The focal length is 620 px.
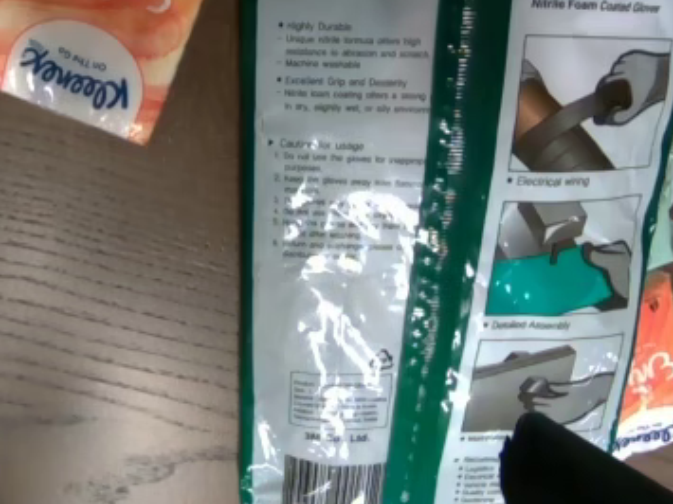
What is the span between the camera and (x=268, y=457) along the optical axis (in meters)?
0.224

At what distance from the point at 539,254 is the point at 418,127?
0.056 metres

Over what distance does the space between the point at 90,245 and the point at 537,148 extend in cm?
14.3

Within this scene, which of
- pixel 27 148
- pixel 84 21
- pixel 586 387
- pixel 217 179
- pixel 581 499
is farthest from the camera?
pixel 586 387

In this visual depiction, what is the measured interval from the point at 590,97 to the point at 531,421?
0.412ft

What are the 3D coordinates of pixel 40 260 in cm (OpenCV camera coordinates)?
(-9.9, 0.3, 19.4)

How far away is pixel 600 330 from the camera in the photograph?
216mm

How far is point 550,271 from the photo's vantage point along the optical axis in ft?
0.667

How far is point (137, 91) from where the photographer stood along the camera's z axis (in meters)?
0.159

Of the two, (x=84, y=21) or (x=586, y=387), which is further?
(x=586, y=387)

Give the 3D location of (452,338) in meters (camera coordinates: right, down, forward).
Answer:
(0.036, 0.027, 0.207)

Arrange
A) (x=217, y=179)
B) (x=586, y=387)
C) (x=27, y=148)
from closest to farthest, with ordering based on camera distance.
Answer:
1. (x=27, y=148)
2. (x=217, y=179)
3. (x=586, y=387)

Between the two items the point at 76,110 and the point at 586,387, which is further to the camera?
the point at 586,387

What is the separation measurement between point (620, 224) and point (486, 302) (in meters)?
0.049

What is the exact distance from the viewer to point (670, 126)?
20.7 centimetres

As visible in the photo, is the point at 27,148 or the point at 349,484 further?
the point at 349,484

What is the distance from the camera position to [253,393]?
215 mm

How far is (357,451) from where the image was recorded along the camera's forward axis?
22.1 cm

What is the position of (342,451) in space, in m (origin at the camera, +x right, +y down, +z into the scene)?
(0.001, 0.070, 0.221)

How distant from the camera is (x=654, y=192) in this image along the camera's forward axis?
21.3cm

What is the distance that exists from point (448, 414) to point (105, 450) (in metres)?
0.125

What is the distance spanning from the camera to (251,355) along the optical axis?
0.210m

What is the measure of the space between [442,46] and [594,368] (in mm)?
120
